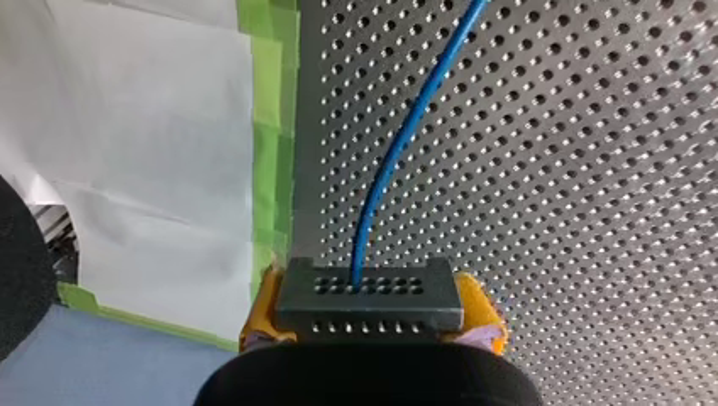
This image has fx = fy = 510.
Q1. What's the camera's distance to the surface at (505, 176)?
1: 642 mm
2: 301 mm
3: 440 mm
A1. 3: 440 mm

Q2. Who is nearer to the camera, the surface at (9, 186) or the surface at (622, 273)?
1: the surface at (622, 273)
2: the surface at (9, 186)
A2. 1: the surface at (622, 273)

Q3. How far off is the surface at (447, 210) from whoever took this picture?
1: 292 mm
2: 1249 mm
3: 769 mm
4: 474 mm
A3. 4: 474 mm

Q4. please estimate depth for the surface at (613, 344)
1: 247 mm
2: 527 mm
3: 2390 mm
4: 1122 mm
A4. 2: 527 mm

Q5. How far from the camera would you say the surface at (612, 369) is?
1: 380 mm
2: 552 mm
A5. 2: 552 mm

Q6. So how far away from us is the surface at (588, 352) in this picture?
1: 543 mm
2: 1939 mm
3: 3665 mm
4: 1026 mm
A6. 1: 543 mm

